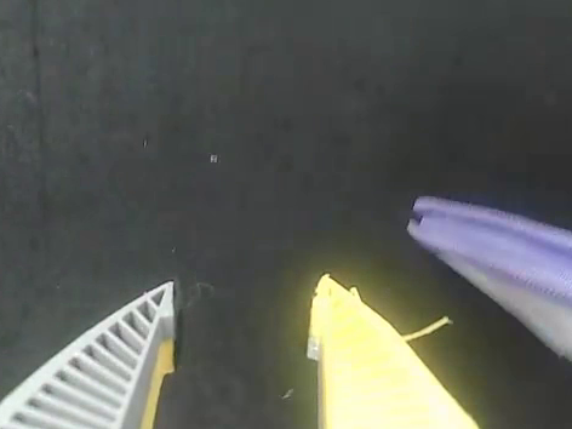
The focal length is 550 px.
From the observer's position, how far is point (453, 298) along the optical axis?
299mm

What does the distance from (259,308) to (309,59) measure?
14.8cm

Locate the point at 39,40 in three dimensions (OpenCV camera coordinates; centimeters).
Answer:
(-15.2, -10.7, 32.8)

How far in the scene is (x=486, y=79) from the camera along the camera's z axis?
330mm

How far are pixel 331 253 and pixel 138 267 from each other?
0.111 meters

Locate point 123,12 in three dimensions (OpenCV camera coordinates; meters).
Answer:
(-0.099, -0.123, 0.328)

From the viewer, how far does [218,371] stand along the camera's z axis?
30.7 centimetres

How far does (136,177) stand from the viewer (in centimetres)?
32.3

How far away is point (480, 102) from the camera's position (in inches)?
12.93

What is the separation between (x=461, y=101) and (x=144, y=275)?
0.685 ft

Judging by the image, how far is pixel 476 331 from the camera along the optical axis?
11.60 inches

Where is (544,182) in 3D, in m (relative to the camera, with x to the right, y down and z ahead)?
(0.145, -0.018, 0.325)

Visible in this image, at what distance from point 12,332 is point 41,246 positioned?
5.1 cm

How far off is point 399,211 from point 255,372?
12.2cm

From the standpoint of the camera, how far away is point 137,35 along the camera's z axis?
0.327 metres

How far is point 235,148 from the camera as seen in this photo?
1.062 feet

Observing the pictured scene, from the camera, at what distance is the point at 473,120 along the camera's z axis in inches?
12.89

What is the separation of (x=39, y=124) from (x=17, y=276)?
92 millimetres
